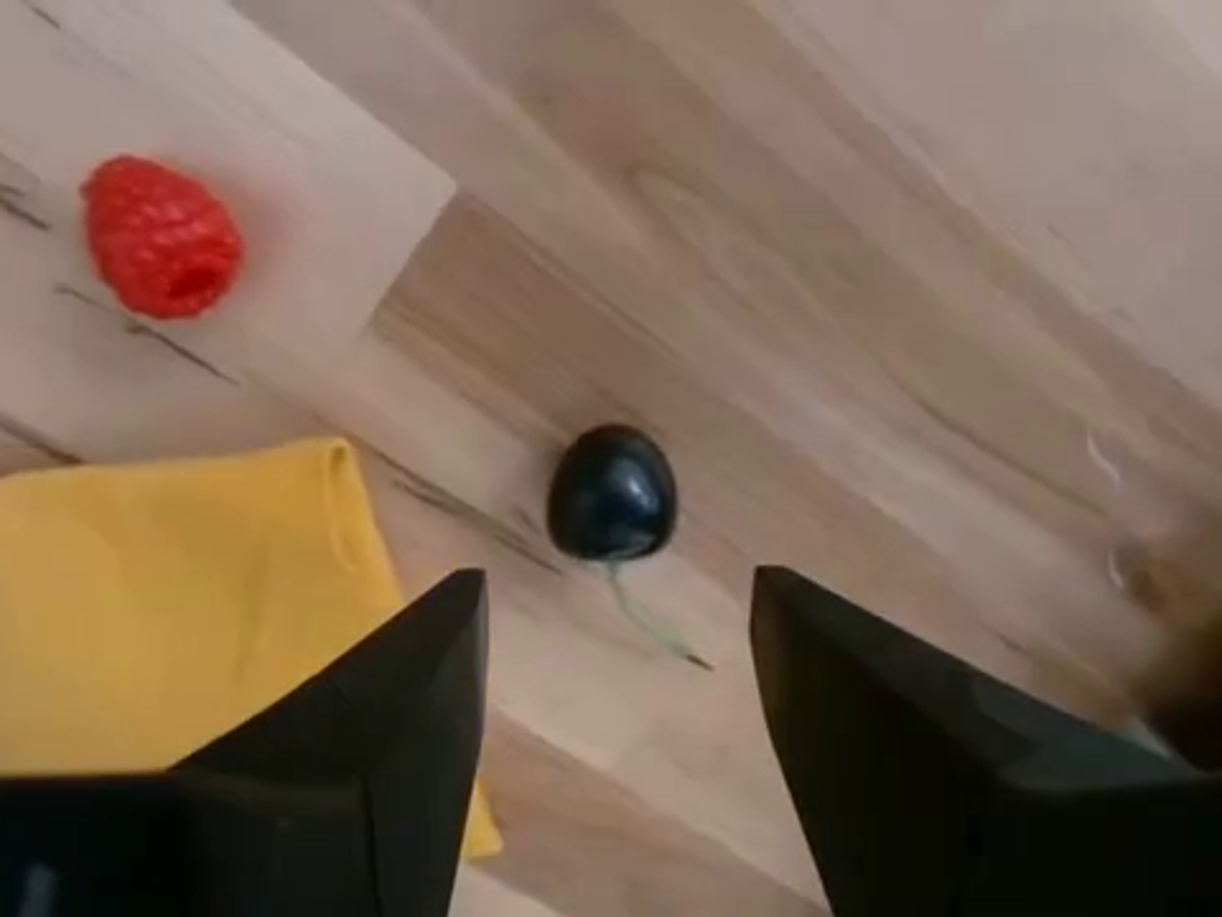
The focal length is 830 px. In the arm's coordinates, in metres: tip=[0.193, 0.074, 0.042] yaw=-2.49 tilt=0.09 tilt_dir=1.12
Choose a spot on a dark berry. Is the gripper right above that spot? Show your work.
Dark berry: at (614, 492)
Going straight down, the gripper lands at: (629, 474)
Error right in the picture ~ -0.002 m
Error up in the picture ~ -0.003 m
Picture right, in the arm's axes = (cos(yaw), sin(yaw)) = (cos(-2.49), sin(-2.49)) = (-0.795, -0.606)
Picture up, in the arm's axes = (-sin(yaw), cos(yaw)) = (0.606, -0.795)
Move = error right * picture right + error up * picture up = -0.002 * (-0.795, -0.606) + (-0.003) * (0.606, -0.795) = (0.000, 0.004) m
Goal = tip + move = (0.193, 0.074) + (0.000, 0.004) = (0.193, 0.078) m
Length of the move = sqrt(0.000**2 + 0.004**2) = 0.004 m
Lined up (within 0.02 m)? 0.004 < 0.02, so yes
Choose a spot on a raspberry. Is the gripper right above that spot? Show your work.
Raspberry: at (161, 233)
Going straight down, the gripper lands at: (629, 474)
Error right in the picture ~ -0.074 m
Error up in the picture ~ 0.043 m
Picture right, in the arm's axes = (cos(yaw), sin(yaw)) = (cos(-2.49), sin(-2.49)) = (-0.795, -0.606)
Picture up, in the arm's axes = (-sin(yaw), cos(yaw)) = (0.606, -0.795)
Move = error right * picture right + error up * picture up = -0.074 * (-0.795, -0.606) + 0.043 * (0.606, -0.795) = (0.085, 0.011) m
Goal = tip + move = (0.193, 0.074) + (0.085, 0.011) = (0.278, 0.085) m
Length of the move = sqrt(0.085**2 + 0.011**2) = 0.086 m
Lined up (within 0.02 m)? 0.086 >= 0.02, so no
